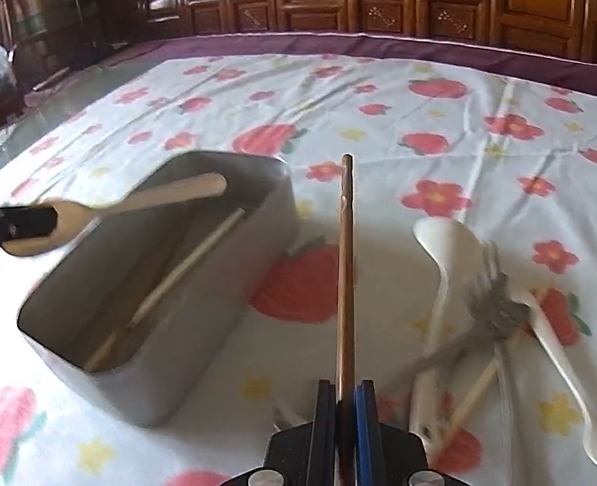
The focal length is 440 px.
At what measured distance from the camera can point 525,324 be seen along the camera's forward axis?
0.24 metres

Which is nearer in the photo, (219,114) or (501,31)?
(219,114)

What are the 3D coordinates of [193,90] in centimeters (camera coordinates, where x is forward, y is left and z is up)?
(66.3, 17.0, 24.4)

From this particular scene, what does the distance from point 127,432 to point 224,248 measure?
0.12 m

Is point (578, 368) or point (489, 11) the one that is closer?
point (578, 368)

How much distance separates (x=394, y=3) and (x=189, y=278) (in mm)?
1185

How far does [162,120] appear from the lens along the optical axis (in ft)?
1.92

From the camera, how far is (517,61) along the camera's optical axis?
92.8 centimetres

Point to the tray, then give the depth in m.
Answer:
(176, 370), 0.231 m

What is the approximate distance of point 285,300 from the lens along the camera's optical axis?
293mm

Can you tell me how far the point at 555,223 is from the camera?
12.33 inches

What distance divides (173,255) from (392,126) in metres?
0.27

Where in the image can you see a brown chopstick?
(345, 270)

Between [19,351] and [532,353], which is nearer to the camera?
[532,353]

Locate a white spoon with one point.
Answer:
[437, 248]

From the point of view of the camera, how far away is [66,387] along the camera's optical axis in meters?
0.26

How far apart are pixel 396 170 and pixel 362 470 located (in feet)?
1.12

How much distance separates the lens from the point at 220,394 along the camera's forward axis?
0.24 m

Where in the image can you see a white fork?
[583, 399]

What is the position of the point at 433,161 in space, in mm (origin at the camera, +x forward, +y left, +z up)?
(401, -126, 79)

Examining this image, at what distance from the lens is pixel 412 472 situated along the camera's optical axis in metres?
0.08
